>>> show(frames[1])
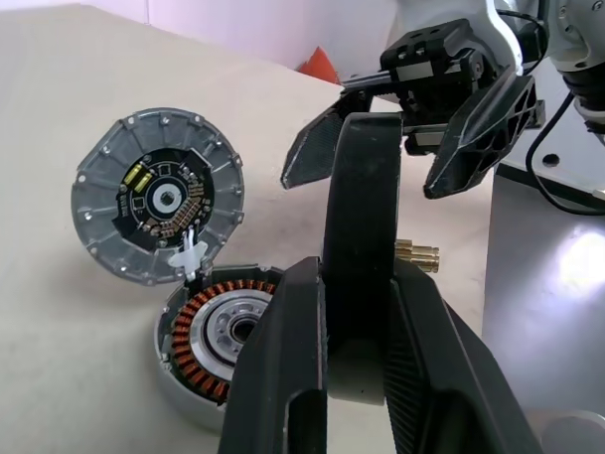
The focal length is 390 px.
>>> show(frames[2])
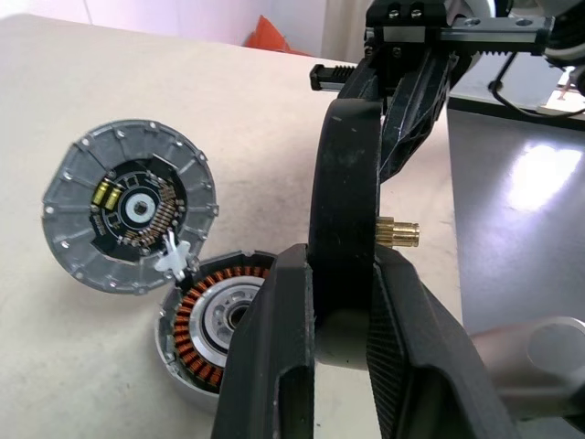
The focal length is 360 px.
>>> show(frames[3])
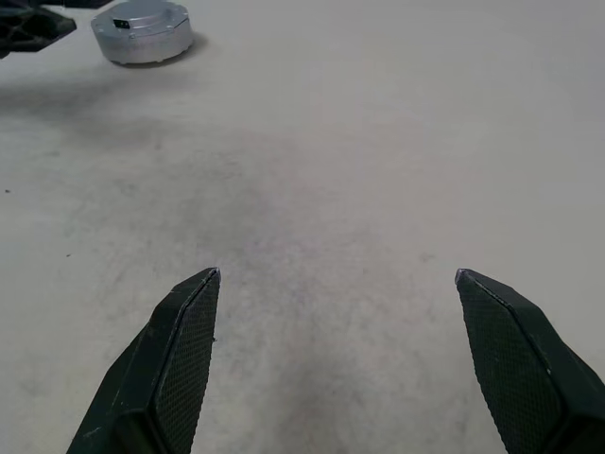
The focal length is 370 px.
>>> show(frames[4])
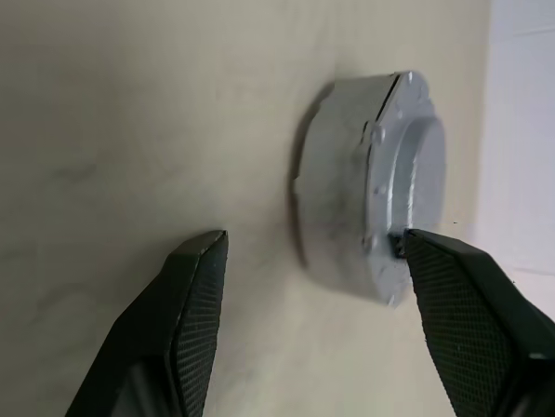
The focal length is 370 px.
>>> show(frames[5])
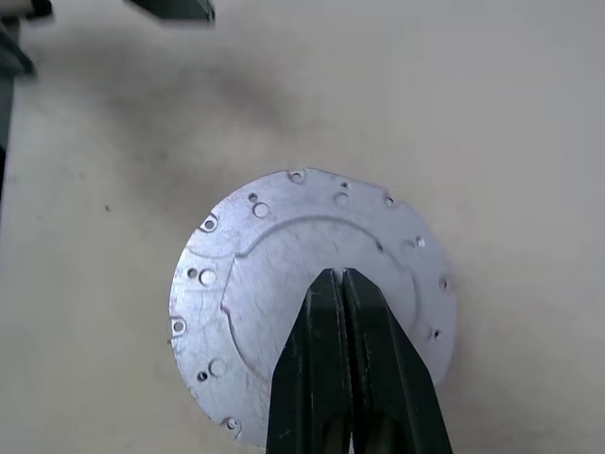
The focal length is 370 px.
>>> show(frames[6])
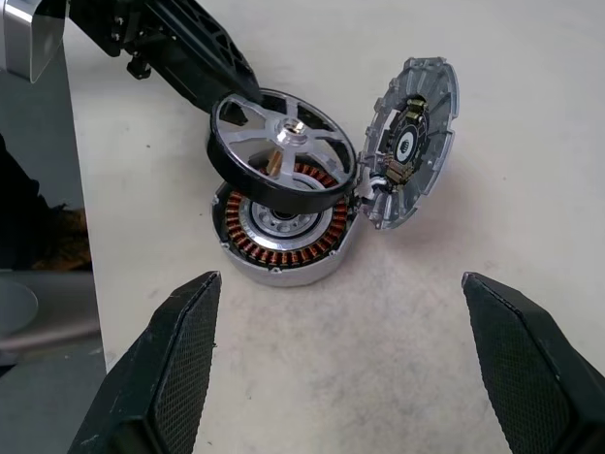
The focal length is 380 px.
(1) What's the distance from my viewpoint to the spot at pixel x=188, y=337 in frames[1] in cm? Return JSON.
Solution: {"estimate_cm": 19.7}
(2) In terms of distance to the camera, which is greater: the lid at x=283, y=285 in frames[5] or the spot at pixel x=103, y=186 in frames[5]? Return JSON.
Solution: {"estimate": "spot at pixel x=103, y=186 in frames[5]"}
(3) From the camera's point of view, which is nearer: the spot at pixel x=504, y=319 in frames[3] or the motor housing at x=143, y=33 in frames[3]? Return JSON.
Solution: {"estimate": "spot at pixel x=504, y=319 in frames[3]"}
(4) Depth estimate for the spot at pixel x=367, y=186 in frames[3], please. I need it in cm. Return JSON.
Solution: {"estimate_cm": 22.8}
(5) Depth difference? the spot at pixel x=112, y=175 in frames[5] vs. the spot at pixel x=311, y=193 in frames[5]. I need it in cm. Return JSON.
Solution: {"estimate_cm": 10.1}
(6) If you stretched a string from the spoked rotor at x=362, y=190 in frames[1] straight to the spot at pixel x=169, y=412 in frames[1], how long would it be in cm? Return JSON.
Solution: {"estimate_cm": 16.4}
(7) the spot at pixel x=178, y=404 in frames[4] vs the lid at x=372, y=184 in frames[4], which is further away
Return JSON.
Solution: {"estimate": "lid at x=372, y=184 in frames[4]"}
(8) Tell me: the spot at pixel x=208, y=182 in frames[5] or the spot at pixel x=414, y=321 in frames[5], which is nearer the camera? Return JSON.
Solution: {"estimate": "spot at pixel x=414, y=321 in frames[5]"}
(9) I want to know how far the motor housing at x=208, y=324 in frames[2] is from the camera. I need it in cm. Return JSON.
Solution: {"estimate_cm": 19.2}
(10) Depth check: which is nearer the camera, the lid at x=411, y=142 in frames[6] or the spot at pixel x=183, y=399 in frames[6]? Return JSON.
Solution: {"estimate": "spot at pixel x=183, y=399 in frames[6]"}
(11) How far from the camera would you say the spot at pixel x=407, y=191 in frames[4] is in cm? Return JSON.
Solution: {"estimate_cm": 11.2}
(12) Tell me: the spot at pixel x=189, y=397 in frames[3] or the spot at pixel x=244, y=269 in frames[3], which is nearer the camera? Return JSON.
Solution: {"estimate": "spot at pixel x=189, y=397 in frames[3]"}
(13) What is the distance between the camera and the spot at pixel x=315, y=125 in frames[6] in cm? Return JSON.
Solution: {"estimate_cm": 22.3}
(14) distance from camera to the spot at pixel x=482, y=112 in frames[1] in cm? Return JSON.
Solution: {"estimate_cm": 15.1}
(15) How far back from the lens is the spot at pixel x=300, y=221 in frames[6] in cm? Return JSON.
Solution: {"estimate_cm": 21.8}
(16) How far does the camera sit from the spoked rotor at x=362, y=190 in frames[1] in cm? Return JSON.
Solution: {"estimate_cm": 8.2}
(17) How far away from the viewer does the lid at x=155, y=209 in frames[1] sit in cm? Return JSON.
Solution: {"estimate_cm": 20.0}
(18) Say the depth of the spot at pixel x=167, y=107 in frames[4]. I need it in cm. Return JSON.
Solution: {"estimate_cm": 8.7}
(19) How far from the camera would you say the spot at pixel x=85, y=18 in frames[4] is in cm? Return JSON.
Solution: {"estimate_cm": 7.1}
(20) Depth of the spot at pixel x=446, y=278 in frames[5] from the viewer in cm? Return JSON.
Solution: {"estimate_cm": 10.8}
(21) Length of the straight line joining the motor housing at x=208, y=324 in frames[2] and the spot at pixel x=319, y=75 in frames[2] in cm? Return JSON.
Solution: {"estimate_cm": 14.7}
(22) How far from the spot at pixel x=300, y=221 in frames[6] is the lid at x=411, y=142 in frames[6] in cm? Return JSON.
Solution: {"estimate_cm": 7.3}
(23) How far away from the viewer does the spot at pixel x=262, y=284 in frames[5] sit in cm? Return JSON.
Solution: {"estimate_cm": 10.2}
